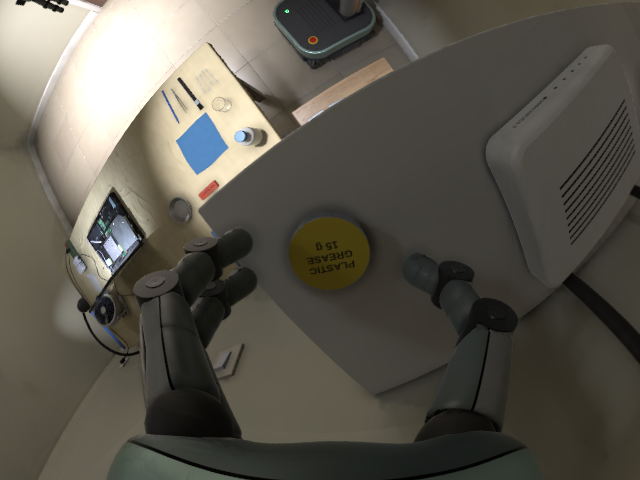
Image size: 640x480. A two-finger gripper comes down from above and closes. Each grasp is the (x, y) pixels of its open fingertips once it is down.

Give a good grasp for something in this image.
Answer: [[273, 246], [383, 247]]

